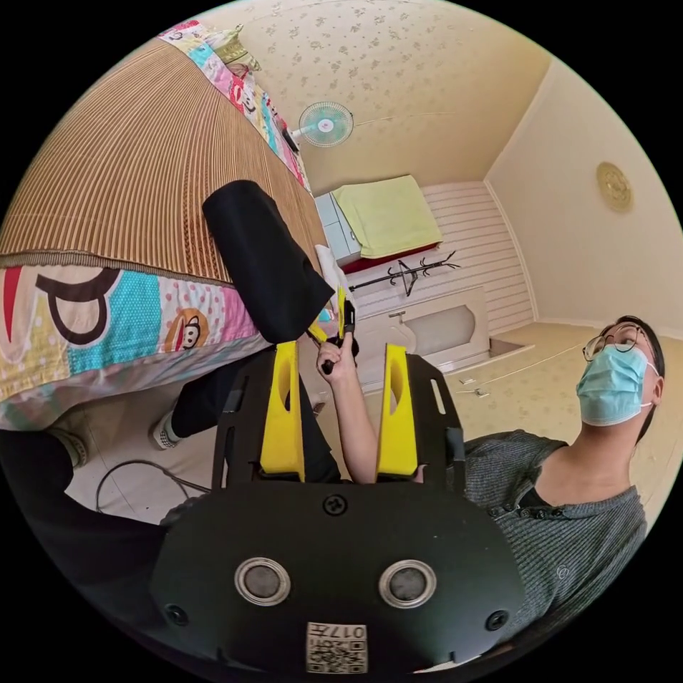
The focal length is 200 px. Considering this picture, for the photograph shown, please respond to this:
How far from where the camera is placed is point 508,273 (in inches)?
87.30

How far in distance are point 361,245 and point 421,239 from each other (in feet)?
2.392

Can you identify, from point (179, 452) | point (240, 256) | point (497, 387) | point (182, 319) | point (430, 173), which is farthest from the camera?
point (430, 173)

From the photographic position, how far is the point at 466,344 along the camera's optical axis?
92.00 inches

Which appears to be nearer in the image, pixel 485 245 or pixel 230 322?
pixel 230 322

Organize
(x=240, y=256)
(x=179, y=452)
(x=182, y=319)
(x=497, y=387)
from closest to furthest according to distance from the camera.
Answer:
(x=182, y=319), (x=240, y=256), (x=179, y=452), (x=497, y=387)

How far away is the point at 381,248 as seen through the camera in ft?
7.044

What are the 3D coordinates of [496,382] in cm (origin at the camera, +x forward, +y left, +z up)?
(117.2, -110.6, -28.7)

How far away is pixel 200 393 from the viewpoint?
1.651 ft

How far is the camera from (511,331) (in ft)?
7.245

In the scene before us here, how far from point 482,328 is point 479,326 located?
6.1 centimetres

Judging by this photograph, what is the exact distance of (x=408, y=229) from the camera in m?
2.110

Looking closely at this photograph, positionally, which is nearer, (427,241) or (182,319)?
(182,319)

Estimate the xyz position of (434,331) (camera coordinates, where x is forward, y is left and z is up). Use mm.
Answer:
(2384, -1173, 134)

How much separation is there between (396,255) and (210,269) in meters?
2.387

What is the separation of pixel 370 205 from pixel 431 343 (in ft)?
6.064

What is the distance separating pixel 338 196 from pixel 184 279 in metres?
2.492

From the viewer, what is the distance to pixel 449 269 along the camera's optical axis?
231.1 cm

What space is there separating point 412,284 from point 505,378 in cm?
157.9

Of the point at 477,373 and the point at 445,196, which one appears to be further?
the point at 445,196

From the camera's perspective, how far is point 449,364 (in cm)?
239.6

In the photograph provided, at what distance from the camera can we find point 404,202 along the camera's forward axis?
2070 millimetres

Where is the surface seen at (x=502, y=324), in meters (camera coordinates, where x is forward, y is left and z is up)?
(2.304, -2.257, 0.252)
